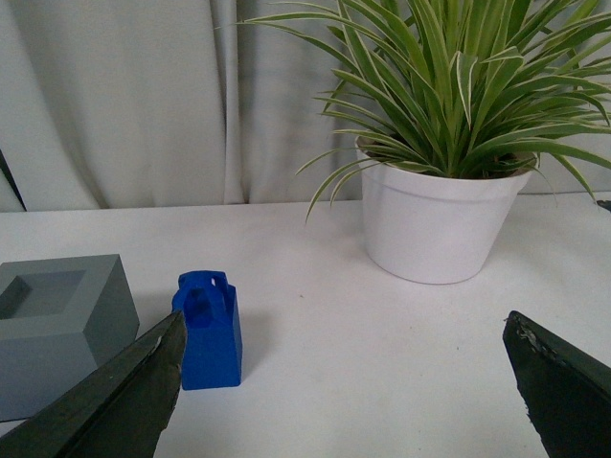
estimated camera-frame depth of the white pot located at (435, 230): 37.4cm.
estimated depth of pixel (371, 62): 36.2cm.
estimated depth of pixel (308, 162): 55.6cm.
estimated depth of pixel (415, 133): 39.5cm.
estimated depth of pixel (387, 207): 39.0cm.
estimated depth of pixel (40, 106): 47.2cm.
